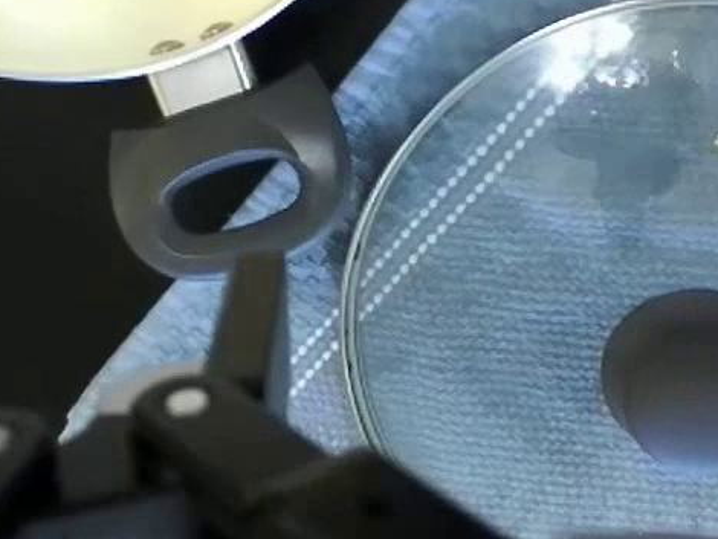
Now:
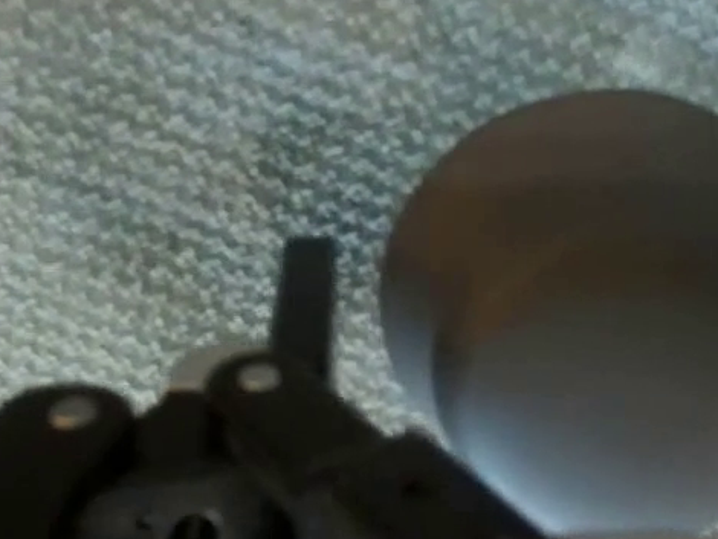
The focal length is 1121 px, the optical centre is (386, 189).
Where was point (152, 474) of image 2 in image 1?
on the gripper
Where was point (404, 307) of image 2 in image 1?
[611, 400]
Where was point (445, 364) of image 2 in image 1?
[628, 418]
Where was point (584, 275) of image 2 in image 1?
[667, 373]
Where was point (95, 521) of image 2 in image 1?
on the gripper
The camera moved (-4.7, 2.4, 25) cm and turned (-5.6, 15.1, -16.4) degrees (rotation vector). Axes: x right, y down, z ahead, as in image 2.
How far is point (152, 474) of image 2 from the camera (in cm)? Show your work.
Match in image 1: it moves with the camera, so can't triangulate
Depth: about 11.1 cm
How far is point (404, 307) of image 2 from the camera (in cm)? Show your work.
Match in image 1: (611, 400)
Lens distortion: small
With the camera's turn undone = (611, 400) rotated by (5.6, -15.1, 16.4) degrees = (264, 299)
Disparity in x = 264 - 404 = -140 px
Pixels from centre = 264 - 386 = -122 px
Depth = (focal length * move right - pixels from centre * move ahead) / disparity = (1121 * (-4.7) - (-122) * 25) / (-140) = (-5268.7 - (-3050)) / (-140) = -2218.7 / (-140) = 15.8 cm
